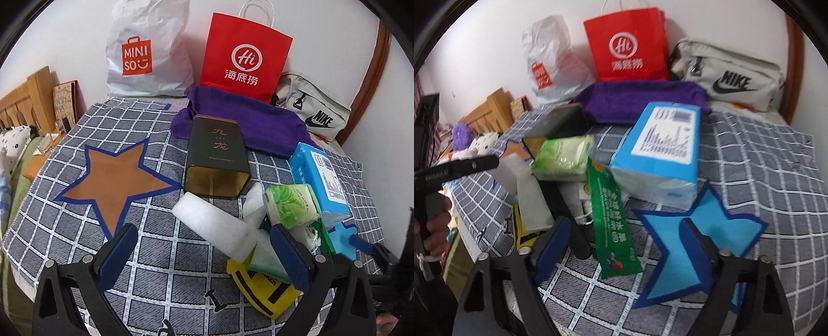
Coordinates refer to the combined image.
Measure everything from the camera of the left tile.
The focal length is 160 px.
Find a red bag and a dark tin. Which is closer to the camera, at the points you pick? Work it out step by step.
Red bag: pixel (245, 57), depth ≈ 32.6 cm
Dark tin: pixel (217, 154), depth ≈ 19.1 cm
Compare the depths: 19.1 < 32.6
Closer to the camera: dark tin
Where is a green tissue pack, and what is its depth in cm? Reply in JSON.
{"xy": [292, 204], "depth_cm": 15.6}
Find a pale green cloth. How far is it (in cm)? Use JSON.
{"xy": [266, 261], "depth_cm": 14.0}
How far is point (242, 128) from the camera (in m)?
0.349
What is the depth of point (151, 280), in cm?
14.2
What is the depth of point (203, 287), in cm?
14.7
